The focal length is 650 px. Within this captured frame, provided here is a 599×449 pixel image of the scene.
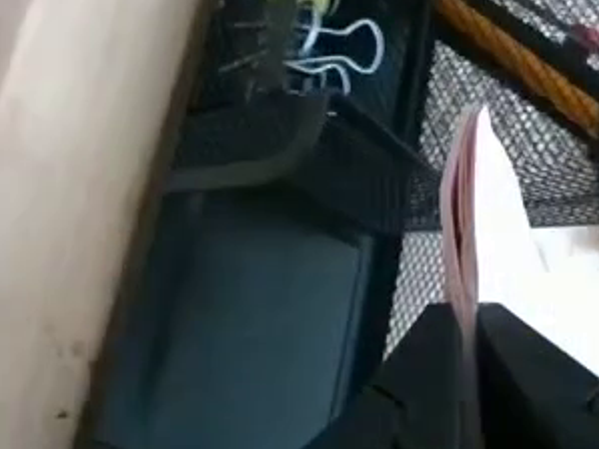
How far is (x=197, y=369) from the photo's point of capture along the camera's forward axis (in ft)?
0.60

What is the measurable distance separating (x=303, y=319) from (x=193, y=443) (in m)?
0.05

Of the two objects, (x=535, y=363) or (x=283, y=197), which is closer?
(x=535, y=363)

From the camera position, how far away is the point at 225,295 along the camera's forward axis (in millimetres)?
190

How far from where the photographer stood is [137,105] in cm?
16.8

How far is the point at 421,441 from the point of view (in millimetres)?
61

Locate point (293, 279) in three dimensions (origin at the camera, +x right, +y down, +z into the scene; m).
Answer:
(-0.001, 0.018, 0.212)

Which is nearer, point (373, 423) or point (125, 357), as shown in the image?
point (373, 423)

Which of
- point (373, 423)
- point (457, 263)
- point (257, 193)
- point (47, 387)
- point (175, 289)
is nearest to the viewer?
point (373, 423)

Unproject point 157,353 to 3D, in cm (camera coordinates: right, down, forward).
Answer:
(-3.5, 3.3, 17.3)

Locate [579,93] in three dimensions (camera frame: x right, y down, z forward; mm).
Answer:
(75, -35, 163)

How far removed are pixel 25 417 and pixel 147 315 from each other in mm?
35

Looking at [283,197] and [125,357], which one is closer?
[125,357]

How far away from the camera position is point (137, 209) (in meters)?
0.17

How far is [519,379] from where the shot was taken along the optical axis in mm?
71

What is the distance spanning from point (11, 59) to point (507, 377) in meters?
0.12

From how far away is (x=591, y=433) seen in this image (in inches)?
2.31

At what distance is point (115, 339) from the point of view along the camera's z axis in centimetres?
16.5

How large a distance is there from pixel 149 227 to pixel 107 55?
0.04m

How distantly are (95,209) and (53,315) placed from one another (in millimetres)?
26

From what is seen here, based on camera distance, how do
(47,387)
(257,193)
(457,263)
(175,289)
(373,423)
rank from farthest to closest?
(257,193), (175,289), (47,387), (457,263), (373,423)

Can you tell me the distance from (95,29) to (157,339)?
7.7 cm

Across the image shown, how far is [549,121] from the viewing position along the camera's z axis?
0.17 m
